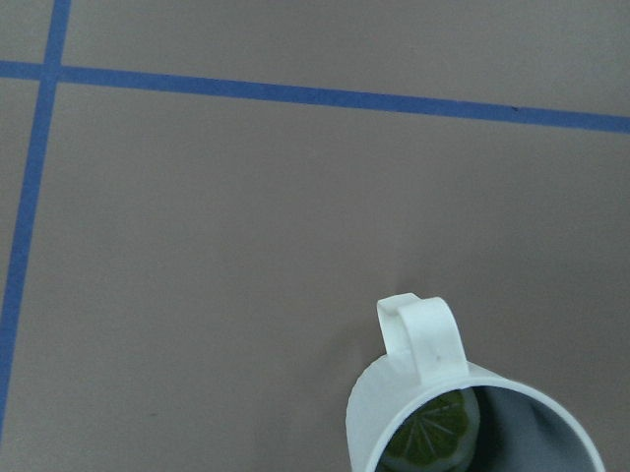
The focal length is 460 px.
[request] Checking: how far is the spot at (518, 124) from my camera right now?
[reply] 26 cm
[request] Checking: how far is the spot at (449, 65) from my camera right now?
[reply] 26 cm
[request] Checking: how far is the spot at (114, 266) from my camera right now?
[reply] 25 cm
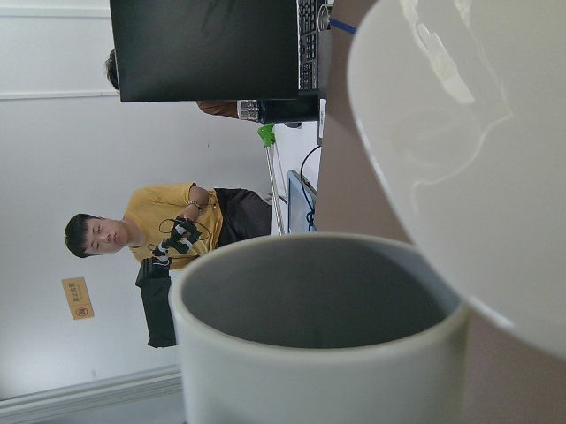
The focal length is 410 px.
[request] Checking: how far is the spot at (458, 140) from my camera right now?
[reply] 16 cm
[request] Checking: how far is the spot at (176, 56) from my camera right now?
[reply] 69 cm
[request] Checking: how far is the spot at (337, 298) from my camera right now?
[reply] 15 cm
